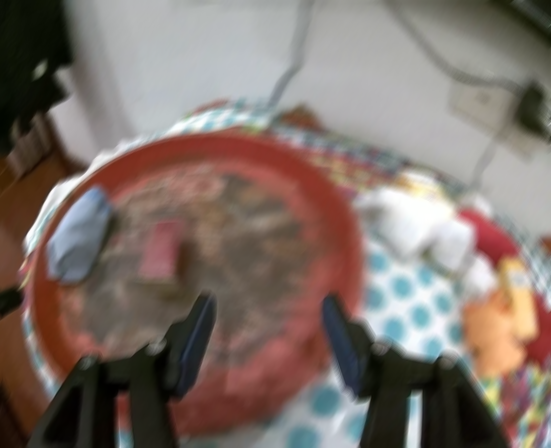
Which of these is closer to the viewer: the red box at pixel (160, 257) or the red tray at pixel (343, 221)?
Going with the red box.
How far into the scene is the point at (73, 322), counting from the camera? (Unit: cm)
Roughly 15.2cm from the viewpoint.
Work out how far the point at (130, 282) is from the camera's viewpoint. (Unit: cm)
About 19.0cm from the camera.
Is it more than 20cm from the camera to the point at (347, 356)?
no
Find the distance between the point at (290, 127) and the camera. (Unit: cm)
About 39.4cm from the camera.
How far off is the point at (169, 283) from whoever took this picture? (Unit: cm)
I'd estimate 16.9cm.
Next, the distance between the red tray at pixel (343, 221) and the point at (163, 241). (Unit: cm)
roughly 16.0cm
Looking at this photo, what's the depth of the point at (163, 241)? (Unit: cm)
18.7cm or so.
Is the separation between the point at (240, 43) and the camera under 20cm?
no
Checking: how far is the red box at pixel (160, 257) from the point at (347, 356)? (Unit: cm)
My estimate is 15.7cm.
